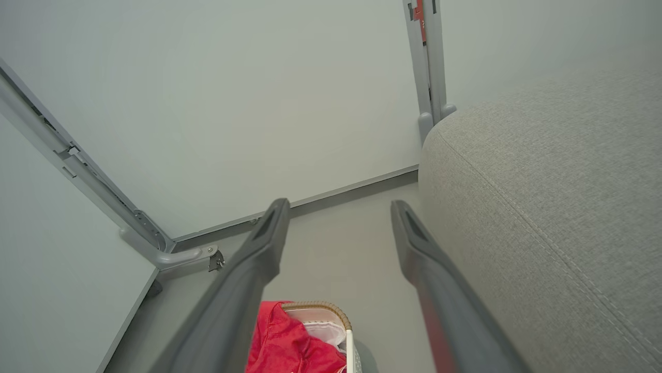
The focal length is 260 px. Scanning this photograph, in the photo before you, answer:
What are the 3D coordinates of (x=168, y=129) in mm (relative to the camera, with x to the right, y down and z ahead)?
(-475, -217, 716)

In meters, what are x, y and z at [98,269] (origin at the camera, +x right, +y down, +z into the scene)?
(-0.643, 0.176, 0.661)

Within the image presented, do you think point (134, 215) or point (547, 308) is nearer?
point (547, 308)

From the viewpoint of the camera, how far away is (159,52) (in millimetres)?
595

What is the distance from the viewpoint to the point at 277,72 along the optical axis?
64.2cm

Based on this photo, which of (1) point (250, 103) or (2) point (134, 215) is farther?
(2) point (134, 215)

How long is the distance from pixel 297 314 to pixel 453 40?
73.1cm

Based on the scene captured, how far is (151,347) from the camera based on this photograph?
705mm

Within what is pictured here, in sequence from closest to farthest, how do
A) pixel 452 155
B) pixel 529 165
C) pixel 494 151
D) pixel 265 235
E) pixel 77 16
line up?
pixel 265 235 < pixel 529 165 < pixel 494 151 < pixel 452 155 < pixel 77 16

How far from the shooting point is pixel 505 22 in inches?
23.34

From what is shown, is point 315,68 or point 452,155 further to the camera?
point 315,68

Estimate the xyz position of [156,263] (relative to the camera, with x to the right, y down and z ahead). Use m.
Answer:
(-0.600, 0.197, 0.837)

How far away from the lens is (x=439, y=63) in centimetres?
64.8

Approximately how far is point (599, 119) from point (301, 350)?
54.1 centimetres

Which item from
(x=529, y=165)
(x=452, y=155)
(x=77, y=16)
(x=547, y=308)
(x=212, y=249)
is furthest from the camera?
(x=212, y=249)

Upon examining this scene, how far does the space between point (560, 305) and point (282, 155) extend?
714 mm

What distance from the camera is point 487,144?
33.6 cm

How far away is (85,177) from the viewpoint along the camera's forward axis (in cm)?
71.4

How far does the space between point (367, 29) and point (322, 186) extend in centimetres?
45.5

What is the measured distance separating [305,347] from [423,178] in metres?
0.387

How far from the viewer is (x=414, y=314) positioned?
547 millimetres

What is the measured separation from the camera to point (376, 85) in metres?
0.671

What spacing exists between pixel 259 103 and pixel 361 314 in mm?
603
